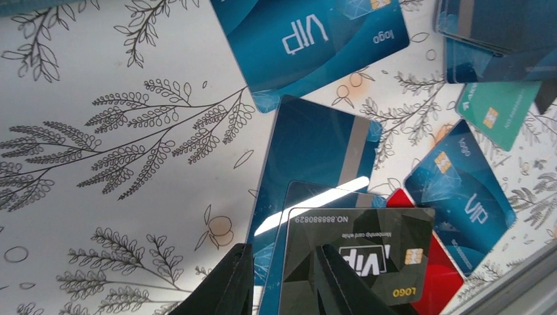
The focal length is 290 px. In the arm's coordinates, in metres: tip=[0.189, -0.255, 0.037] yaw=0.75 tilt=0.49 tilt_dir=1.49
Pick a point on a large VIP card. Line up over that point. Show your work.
Large VIP card: pixel (451, 184)
Where the gripper would land: (258, 227)
Gap right in the picture ≈ 0.114 m
Gap up in the picture ≈ 0.009 m
Picture right, in the arm's axes = (cos(yaw), sin(yaw)) = (cos(0.75), sin(0.75)) = (0.732, 0.682)
Picture up, in the arm's axes = (-sin(yaw), cos(yaw)) = (-0.682, 0.732)
Move = gap right * picture right + gap up * picture up = 0.114 * (0.732, 0.682) + 0.009 * (-0.682, 0.732) = (0.077, 0.084) m
Goal = tip + move = (0.189, -0.255) + (0.077, 0.084) = (0.266, -0.171) m
Distance to move = sqrt(0.077^2 + 0.084^2) = 0.114 m
Already lined up (within 0.02 m)? 0.114 >= 0.02, so no
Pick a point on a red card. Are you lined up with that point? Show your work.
Red card: pixel (443, 282)
Where the gripper would land: (258, 227)
Gap right in the picture ≈ 0.114 m
Gap up in the picture ≈ -0.051 m
Picture right, in the arm's axes = (cos(yaw), sin(yaw)) = (cos(0.75), sin(0.75)) = (0.732, 0.682)
Picture up, in the arm's axes = (-sin(yaw), cos(yaw)) = (-0.682, 0.732)
Move = gap right * picture right + gap up * picture up = 0.114 * (0.732, 0.682) + (-0.051) * (-0.682, 0.732) = (0.118, 0.040) m
Goal = tip + move = (0.189, -0.255) + (0.118, 0.040) = (0.307, -0.215) m
Distance to move = sqrt(0.118^2 + 0.040^2) = 0.125 m
Lined up (within 0.02 m)? 0.125 >= 0.02, so no
